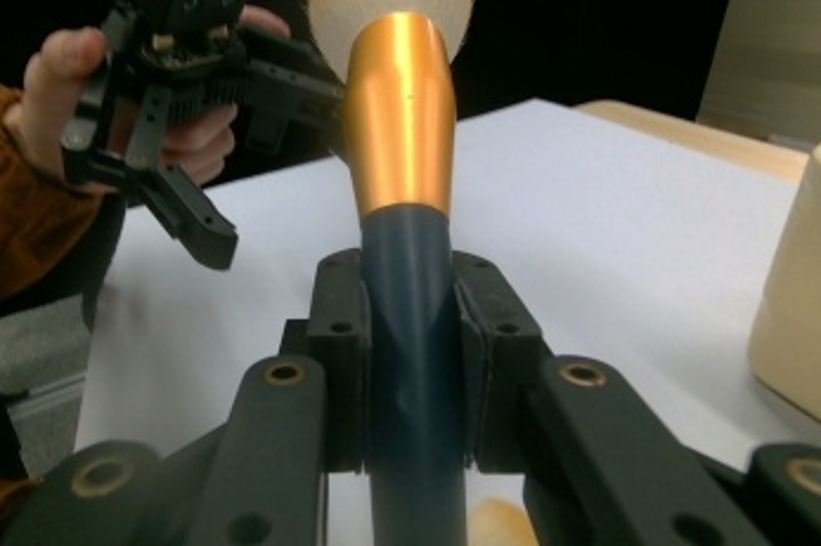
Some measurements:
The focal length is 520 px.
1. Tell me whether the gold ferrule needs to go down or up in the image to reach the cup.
down
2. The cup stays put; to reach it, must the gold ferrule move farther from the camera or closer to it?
farther
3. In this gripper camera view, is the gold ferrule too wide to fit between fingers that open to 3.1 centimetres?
nope
